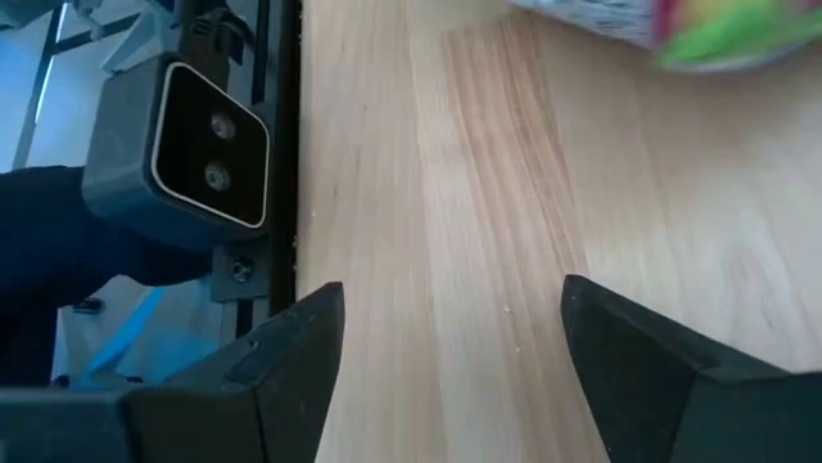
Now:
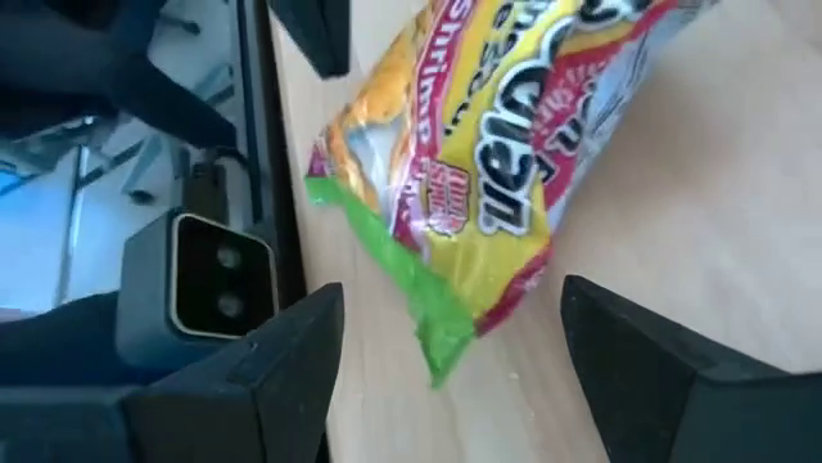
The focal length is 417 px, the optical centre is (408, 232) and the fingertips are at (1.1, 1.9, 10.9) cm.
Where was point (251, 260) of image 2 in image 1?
[245, 138]
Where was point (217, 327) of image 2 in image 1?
[200, 195]
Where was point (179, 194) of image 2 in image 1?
[175, 42]
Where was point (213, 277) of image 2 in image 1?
[203, 141]
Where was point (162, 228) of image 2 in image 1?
[153, 72]
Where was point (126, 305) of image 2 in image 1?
[99, 148]
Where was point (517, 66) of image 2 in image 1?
out of view
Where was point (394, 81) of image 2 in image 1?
out of view
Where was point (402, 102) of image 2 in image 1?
out of view
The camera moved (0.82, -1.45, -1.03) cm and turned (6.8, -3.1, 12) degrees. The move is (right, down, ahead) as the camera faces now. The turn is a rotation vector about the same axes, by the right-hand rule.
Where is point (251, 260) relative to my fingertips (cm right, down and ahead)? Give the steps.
In image 1: (245, 138)
Lens distortion: small
Without the rotation = (245, 138) rotated by (-6.8, 3.1, -12) degrees = (262, 222)
Shift in y = 222 - 260 = -38 px
Pixels from centre = 222 - 232 = -10 px
Depth = (focal length * move down - pixels from centre * move ahead) / shift = (417 * (-1.45) - (-10) * (-1.03)) / (-38) = (-604.65 - 10.3) / (-38) = -614.95 / (-38) = 16.2 cm
Right of the camera = (x - centre x) * depth / focal length = (251 - 408) * 16.2 / 417 = -6.1 cm
Down from the camera = (y - centre y) * depth / focal length = (260 - 232) * 16.2 / 417 = 1.1 cm
From the fingertips = (right, down, depth) - fingertips = (-6.1, 1.1, 16.2) - (1.1, 1.9, 10.9) = (-7.2, -0.8, 5.3) cm
Between the fingers? no
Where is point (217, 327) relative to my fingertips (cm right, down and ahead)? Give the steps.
In image 1: (200, 195)
Lens distortion: small
Without the rotation = (200, 195) rotated by (-6.8, 3.1, -12) degrees = (229, 285)
Shift in y = 285 - 327 = -42 px
Pixels from centre = 285 - 232 = 53 px
Depth = (focal length * move down - pixels from centre * move ahead) / shift = (417 * (-1.45) - 53 * (-1.03)) / (-42) = (-604.65 - (-54.59)) / (-42) = -550.06 / (-42) = 13.1 cm
Right of the camera = (x - centre x) * depth / focal length = (217 - 408) * 13.1 / 417 = -6.0 cm
Down from the camera = (y - centre y) * depth / focal length = (327 - 232) * 13.1 / 417 = 3.0 cm
From the fingertips = (right, down, depth) - fingertips = (-6.0, 3.0, 13.1) - (1.1, 1.9, 10.9) = (-7.1, 1.1, 2.2) cm
Between the fingers? no
